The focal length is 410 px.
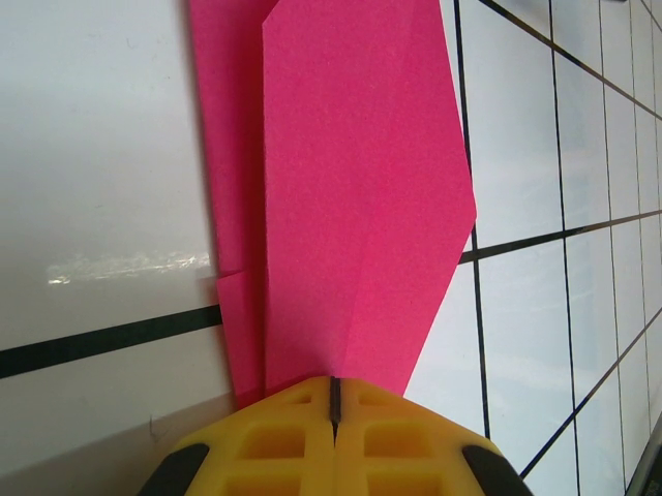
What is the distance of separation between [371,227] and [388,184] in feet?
0.04

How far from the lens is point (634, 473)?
319 millimetres

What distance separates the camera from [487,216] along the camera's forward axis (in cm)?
15.9

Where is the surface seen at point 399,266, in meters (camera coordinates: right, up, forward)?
(0.019, -0.004, 0.111)

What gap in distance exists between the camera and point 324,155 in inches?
3.59

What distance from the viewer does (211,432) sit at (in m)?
0.07

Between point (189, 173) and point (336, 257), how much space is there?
3.6cm

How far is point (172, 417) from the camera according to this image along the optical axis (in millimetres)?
74

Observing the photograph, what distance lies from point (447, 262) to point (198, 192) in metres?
0.08

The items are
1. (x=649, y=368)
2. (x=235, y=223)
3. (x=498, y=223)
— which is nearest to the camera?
(x=235, y=223)

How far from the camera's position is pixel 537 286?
192 mm

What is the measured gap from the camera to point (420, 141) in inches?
4.65

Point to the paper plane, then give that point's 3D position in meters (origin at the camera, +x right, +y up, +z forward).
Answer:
[352, 207], at (0.005, 0.010, 0.097)

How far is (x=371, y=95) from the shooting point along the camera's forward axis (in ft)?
0.33

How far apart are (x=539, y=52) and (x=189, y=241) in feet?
0.67

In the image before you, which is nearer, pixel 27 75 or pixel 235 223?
pixel 27 75

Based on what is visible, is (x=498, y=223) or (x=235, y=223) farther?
(x=498, y=223)

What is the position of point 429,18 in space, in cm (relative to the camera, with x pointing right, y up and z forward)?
(3.1, 7.2, 12.6)
